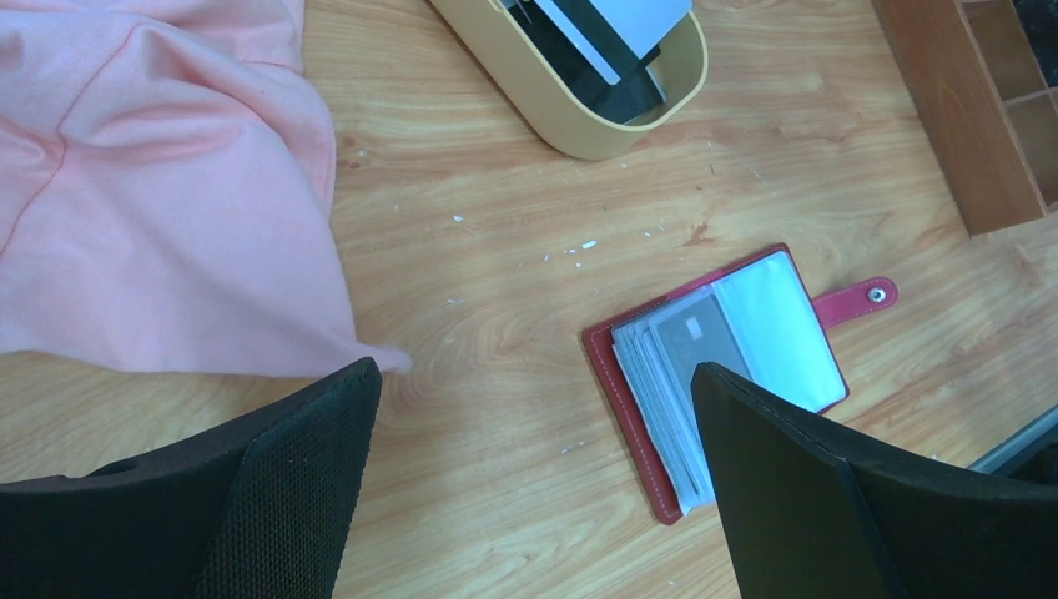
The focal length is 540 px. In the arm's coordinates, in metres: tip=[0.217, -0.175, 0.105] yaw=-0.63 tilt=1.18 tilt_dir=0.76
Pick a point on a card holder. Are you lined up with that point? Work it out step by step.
Card holder: at (865, 298)
Spot straight below the gripper: (448, 400)
Error right in the image ≈ 0.257 m
Error up in the image ≈ 0.076 m
Image right, in the arm's axes = (cos(yaw), sin(yaw)) = (cos(-0.63), sin(-0.63)) = (0.808, -0.589)
Image up, in the arm's axes = (-sin(yaw), cos(yaw)) = (0.589, 0.808)
Move = error right · image right + error up · image up = 0.257 · (0.808, -0.589) + 0.076 · (0.589, 0.808) = (0.252, -0.090) m
Goal = tip + move = (0.217, -0.175) + (0.252, -0.090) = (0.469, -0.265) m
Length of the move = √(0.252² + (-0.090)²) = 0.268 m
Lined up (within 0.02 m)? 0.268 ≥ 0.02, so no
